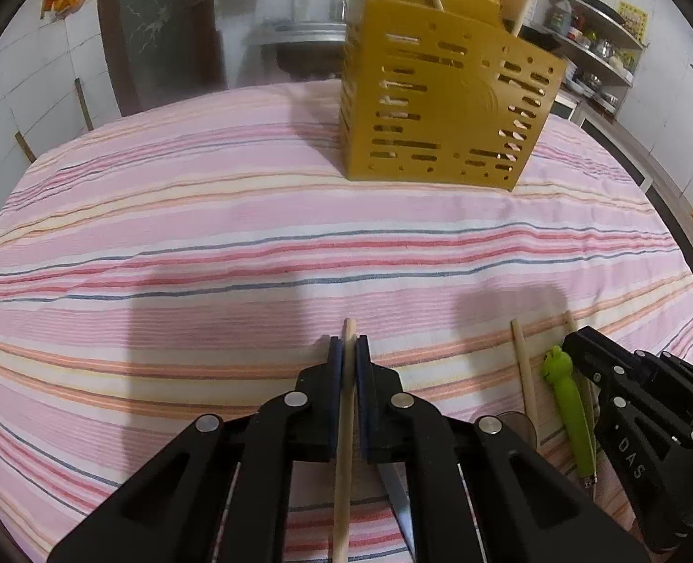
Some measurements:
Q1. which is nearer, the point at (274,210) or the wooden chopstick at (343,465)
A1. the wooden chopstick at (343,465)

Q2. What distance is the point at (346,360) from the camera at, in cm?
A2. 12.1 cm

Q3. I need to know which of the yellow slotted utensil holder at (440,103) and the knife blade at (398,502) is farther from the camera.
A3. the yellow slotted utensil holder

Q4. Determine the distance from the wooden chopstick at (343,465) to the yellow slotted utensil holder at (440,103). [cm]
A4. 20.3 cm

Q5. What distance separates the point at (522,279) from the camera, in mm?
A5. 154 mm

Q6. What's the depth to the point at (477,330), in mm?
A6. 135 mm

